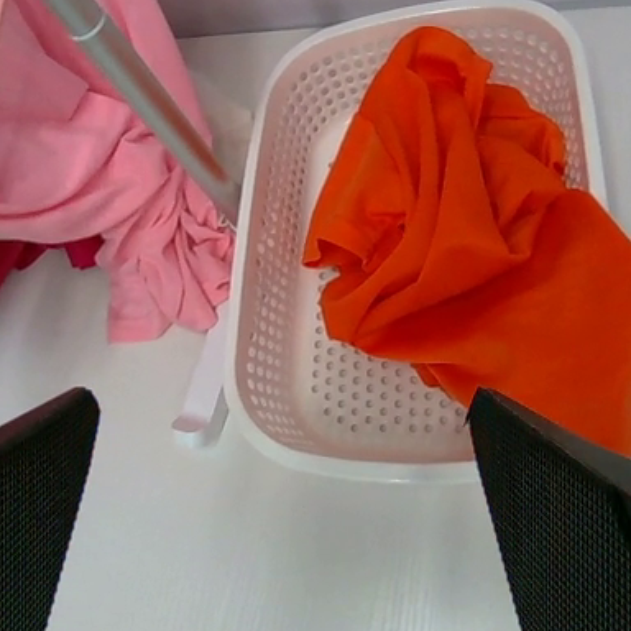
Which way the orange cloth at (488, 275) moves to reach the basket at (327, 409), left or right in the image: left.
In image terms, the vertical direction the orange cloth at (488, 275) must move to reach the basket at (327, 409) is down.
